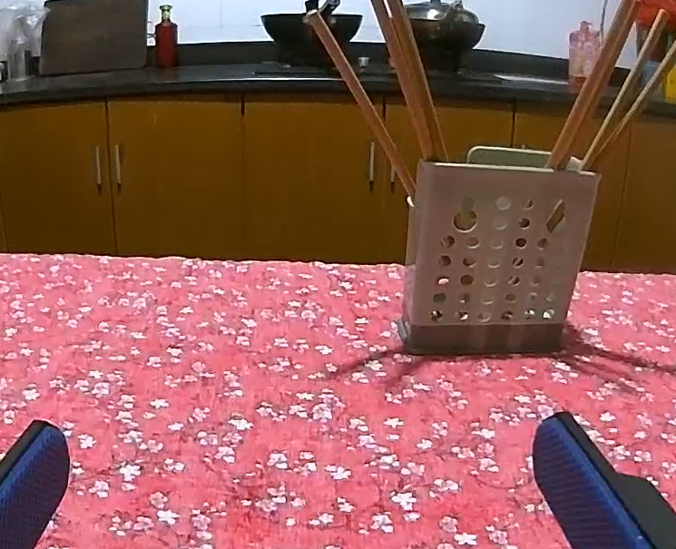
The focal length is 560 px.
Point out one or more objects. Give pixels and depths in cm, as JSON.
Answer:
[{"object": "red floral tablecloth", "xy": [266, 398], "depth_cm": 35.2}, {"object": "perforated metal utensil holder", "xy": [496, 258], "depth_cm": 38.8}, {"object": "dark counter", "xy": [121, 85], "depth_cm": 138.3}]

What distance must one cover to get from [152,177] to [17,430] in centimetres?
128.5

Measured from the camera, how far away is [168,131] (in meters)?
1.437

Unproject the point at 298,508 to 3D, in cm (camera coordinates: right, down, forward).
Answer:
(-1.8, 11.8, 26.4)

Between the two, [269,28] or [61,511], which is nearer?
[61,511]

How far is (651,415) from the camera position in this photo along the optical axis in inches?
13.27

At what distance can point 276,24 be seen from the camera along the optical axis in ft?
5.183

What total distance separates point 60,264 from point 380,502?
420mm

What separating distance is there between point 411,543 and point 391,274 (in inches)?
12.93

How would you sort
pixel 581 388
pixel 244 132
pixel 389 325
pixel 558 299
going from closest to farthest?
pixel 581 388 < pixel 558 299 < pixel 389 325 < pixel 244 132

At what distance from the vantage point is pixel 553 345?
1.386ft

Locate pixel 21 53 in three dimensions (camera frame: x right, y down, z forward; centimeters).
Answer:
(-116.4, -82.2, 172.0)

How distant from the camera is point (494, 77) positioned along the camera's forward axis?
64.03 inches

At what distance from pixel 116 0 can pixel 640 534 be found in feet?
7.034

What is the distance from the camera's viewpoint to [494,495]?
275 millimetres

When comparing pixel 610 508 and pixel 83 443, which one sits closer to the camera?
pixel 610 508

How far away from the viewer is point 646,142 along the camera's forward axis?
1562 millimetres

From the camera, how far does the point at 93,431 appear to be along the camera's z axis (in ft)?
0.994
